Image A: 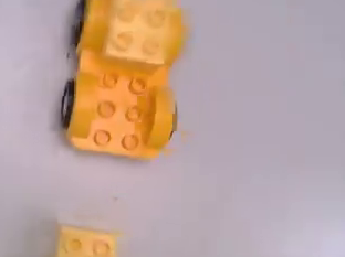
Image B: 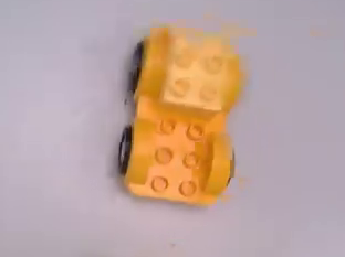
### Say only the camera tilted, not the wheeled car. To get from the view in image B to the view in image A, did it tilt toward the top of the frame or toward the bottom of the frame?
toward the bottom of the frame

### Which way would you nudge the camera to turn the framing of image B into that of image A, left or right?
right

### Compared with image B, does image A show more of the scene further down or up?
down

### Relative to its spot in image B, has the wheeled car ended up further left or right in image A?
left

